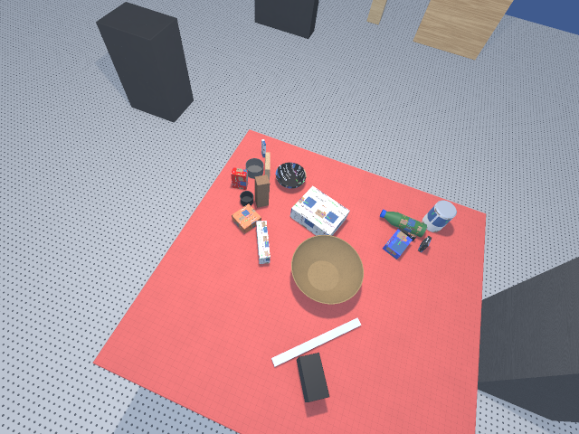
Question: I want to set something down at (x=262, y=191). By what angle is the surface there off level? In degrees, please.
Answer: 90 deg.

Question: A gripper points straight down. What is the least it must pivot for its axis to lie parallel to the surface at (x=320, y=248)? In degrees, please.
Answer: 43 deg.

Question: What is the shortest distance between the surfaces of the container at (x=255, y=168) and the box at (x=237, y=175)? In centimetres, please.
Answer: 2.7cm.

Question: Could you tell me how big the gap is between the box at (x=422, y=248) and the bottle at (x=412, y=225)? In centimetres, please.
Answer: 1.3cm.

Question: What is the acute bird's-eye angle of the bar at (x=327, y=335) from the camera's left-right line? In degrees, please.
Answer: 24 deg.

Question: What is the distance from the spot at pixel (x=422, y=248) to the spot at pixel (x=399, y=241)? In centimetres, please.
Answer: 8.3cm.

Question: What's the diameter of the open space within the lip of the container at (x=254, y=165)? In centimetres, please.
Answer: 6.8cm.

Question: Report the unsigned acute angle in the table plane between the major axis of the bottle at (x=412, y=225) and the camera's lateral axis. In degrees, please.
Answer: 25 deg.

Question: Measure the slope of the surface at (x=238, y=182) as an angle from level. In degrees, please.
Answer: 90 deg.

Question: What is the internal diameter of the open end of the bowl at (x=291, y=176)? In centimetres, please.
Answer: 10.9cm.

